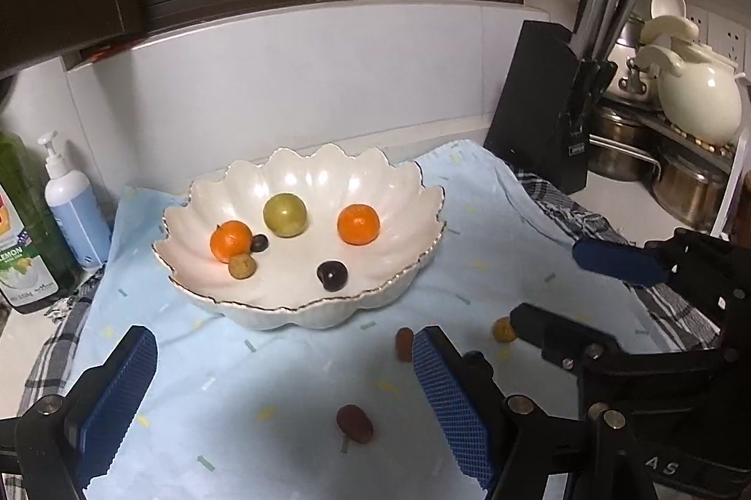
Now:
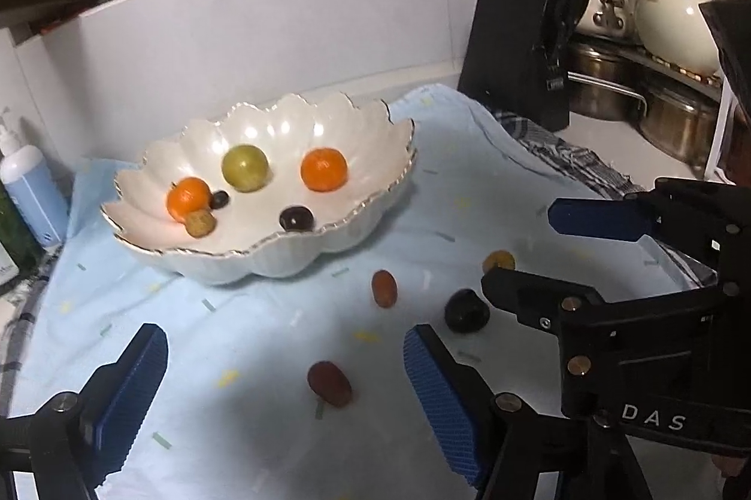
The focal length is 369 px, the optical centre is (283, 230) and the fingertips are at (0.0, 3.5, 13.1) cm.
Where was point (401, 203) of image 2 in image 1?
[426, 264]
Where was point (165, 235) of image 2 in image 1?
[210, 275]
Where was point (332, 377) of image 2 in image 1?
[358, 418]
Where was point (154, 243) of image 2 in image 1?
[201, 284]
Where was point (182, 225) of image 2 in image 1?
[225, 266]
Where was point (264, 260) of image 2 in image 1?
[309, 316]
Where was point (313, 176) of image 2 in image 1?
[348, 231]
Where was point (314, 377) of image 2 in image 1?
[341, 417]
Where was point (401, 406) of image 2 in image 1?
[413, 446]
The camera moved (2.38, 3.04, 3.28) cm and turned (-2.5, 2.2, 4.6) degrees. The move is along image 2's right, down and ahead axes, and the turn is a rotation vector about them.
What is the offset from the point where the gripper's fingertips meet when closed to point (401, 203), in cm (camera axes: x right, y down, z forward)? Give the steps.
Same point in image 1: (426, 264)
Lens distortion: too large to triangulate
Depth by eye ≈ 32.9 cm
Right of the camera ≈ 10.9 cm
Down from the camera ≈ -2.5 cm
Offset = (right, down, depth) - fingertips = (10.9, -2.5, 32.9) - (0.0, 3.5, 13.1) = (10.9, -6.0, 19.8) cm
If I closed now, would that point be between the fingertips? no
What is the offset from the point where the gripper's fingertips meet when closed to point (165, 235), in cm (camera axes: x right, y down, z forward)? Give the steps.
Same point in image 1: (210, 275)
Lens distortion: too large to triangulate
Depth by eye ≈ 33.2 cm
Right of the camera ≈ -11.1 cm
Down from the camera ≈ 0.5 cm
Offset = (right, down, depth) - fingertips = (-11.1, 0.5, 33.2) - (0.0, 3.5, 13.1) = (-11.1, -3.0, 20.1) cm
If I closed now, would that point be between the fingertips? no
